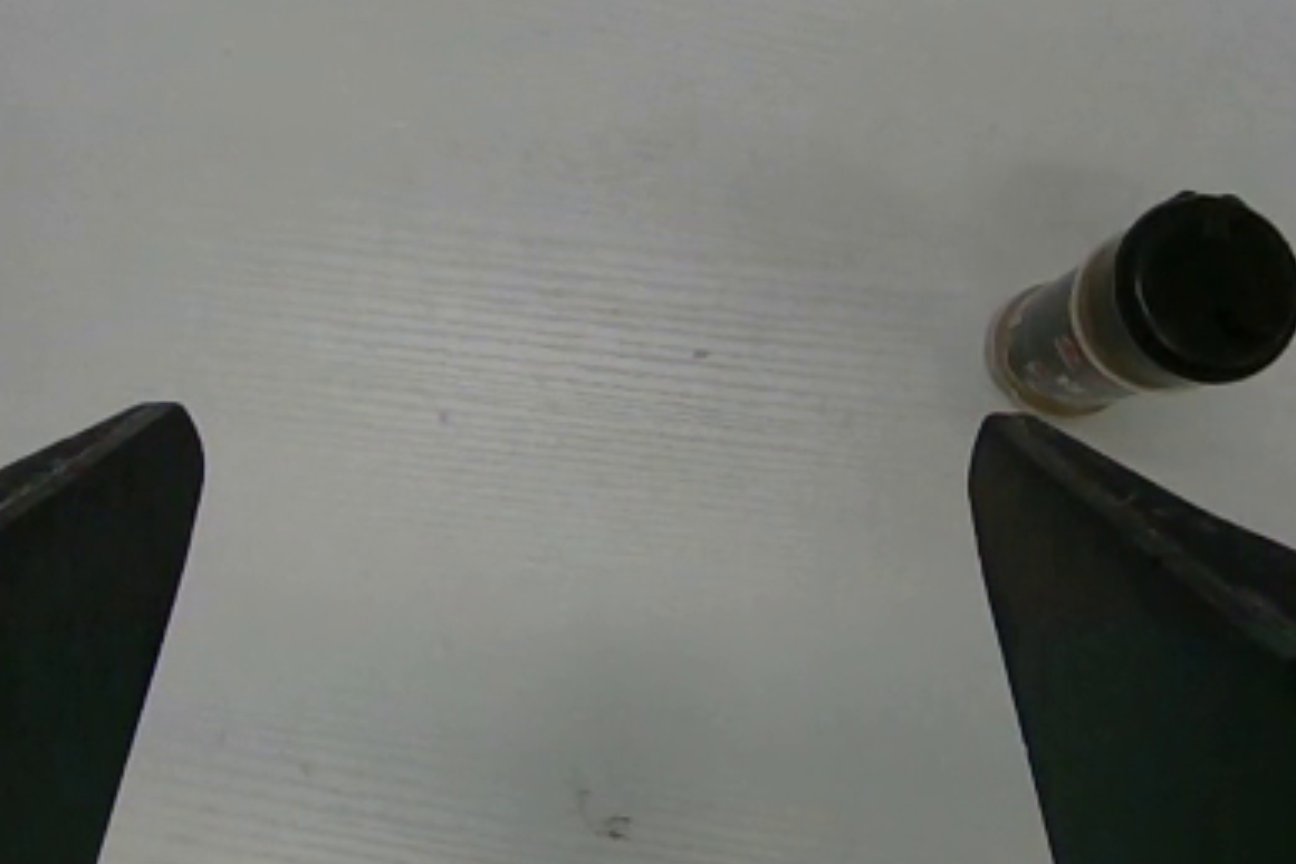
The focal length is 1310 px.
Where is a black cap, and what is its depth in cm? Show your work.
Pixel: (1207, 282)
Edges: (1138, 221), (1273, 355)
Span in the image = sqrt((1273 - 1138)**2 + (355 - 221)**2) = 190 px
Physical span ~ 3.9 cm
Distance from the camera = focal length * physical span / span in the image = 1310 * 3.9 / 190 = 26.9 cm
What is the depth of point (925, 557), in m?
0.364
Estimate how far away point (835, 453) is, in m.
0.369
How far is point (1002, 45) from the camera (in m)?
0.393
